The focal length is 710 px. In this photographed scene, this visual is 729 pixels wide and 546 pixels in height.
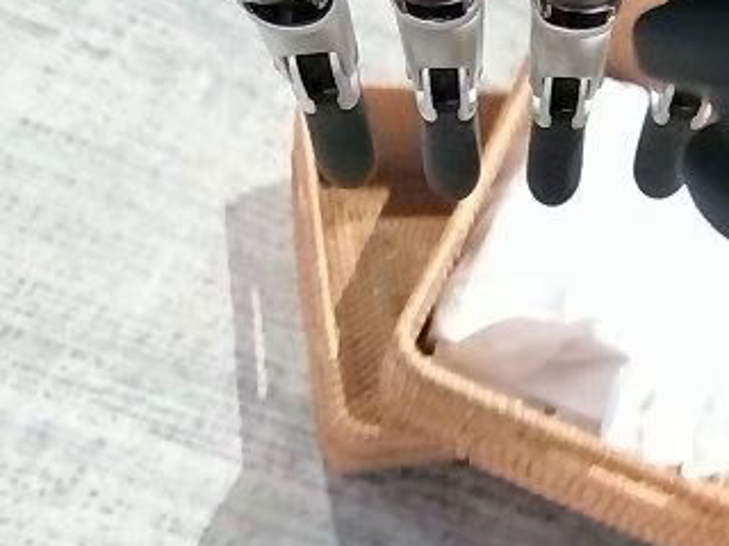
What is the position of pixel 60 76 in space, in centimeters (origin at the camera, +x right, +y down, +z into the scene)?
(-24.6, -16.1, 65.8)

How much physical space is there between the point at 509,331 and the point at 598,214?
0.09 meters

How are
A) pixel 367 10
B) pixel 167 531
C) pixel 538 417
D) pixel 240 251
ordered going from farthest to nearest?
1. pixel 367 10
2. pixel 240 251
3. pixel 167 531
4. pixel 538 417

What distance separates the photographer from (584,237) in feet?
1.24

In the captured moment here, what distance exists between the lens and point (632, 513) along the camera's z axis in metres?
0.37

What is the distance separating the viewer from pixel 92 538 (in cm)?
49.6

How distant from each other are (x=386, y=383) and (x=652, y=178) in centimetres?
24.4

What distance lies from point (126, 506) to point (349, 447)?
16.1 centimetres

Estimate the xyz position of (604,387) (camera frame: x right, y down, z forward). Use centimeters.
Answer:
(11.8, 5.6, 33.0)

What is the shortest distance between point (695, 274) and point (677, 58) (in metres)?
0.36

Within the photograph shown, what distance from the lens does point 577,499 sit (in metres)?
0.39

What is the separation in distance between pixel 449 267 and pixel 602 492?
0.15 m

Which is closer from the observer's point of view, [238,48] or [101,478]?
[101,478]

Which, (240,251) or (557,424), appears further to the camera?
(240,251)

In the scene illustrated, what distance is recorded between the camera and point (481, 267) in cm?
38.9

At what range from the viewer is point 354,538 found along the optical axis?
50.7cm

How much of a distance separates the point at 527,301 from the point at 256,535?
10.89 inches

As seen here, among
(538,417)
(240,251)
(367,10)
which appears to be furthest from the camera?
(367,10)

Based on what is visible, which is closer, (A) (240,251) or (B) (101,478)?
(B) (101,478)

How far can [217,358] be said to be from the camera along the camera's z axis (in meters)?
0.56

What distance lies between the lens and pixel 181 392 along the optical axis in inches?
21.53

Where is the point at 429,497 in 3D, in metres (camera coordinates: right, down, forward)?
(0.049, 0.172, 0.525)

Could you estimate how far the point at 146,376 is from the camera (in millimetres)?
550
